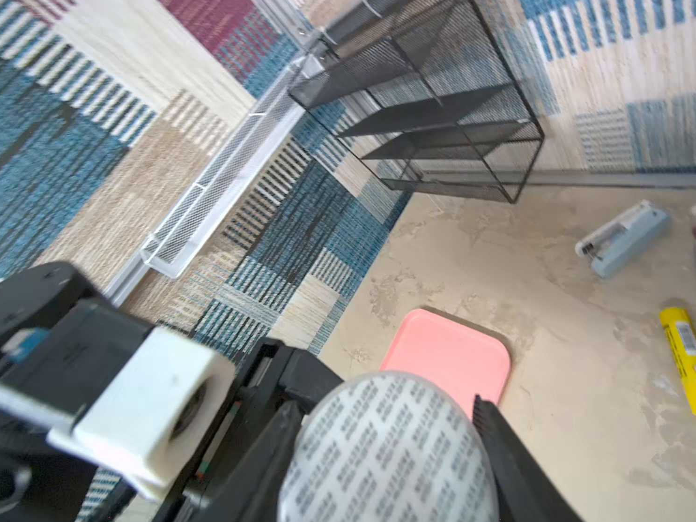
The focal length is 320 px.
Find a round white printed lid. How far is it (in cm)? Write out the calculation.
Pixel: (390, 461)
Edge pixels: (294, 450), (484, 450)
Span in the image = 484 - 294 = 190 px
Physical span: about 4.7 cm
Distance = focal length * physical span / span in the image = 320 * 4.7 / 190 = 7.9 cm
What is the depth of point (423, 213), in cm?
76.0
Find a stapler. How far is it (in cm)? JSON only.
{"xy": [622, 239], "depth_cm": 40.9}
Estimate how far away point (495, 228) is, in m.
0.594
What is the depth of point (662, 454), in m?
0.310
